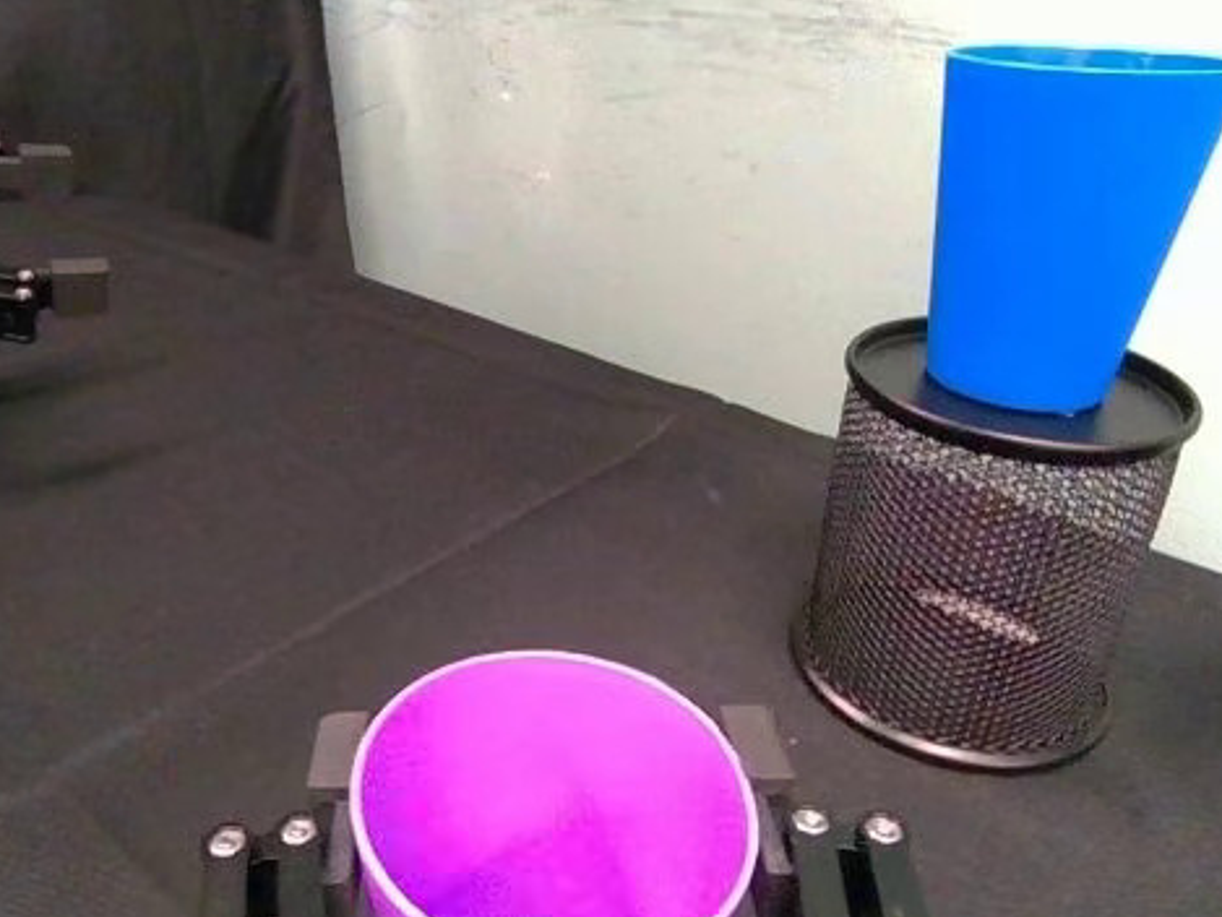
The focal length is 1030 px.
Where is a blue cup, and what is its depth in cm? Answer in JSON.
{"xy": [1074, 160], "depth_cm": 22.3}
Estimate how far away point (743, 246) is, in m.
0.795
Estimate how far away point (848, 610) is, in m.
0.286
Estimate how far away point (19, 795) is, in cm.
26.1
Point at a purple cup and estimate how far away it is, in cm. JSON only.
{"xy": [548, 803], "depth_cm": 16.7}
